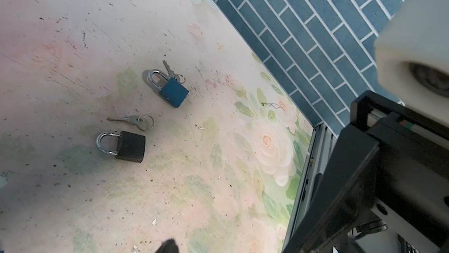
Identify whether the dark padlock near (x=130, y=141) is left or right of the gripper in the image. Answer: left
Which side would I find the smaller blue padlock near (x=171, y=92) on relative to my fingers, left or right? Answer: left
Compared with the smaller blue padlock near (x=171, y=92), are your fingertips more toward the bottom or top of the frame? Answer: bottom
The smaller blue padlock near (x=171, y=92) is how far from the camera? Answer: 0.373 meters
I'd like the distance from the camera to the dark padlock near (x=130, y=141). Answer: 0.291 meters
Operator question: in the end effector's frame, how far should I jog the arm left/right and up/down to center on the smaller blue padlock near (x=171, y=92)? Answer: left by 0.128 meters, down by 0.059 meters
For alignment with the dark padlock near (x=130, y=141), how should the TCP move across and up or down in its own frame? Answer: left by 0.148 meters, down by 0.076 meters
